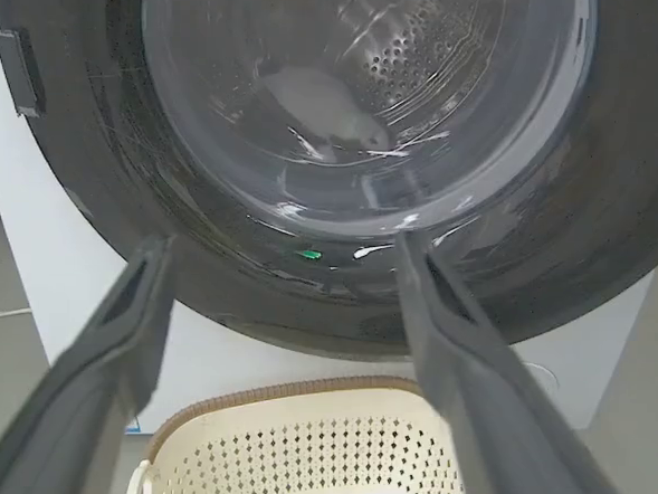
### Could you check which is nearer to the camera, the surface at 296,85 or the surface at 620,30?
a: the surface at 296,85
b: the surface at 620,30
b: the surface at 620,30

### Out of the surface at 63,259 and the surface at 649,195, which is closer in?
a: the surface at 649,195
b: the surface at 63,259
a: the surface at 649,195

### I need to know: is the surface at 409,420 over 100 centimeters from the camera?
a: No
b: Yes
a: No

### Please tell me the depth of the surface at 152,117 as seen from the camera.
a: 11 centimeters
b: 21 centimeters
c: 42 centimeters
c: 42 centimeters

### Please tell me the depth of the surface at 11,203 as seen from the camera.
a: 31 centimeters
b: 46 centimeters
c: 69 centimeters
b: 46 centimeters

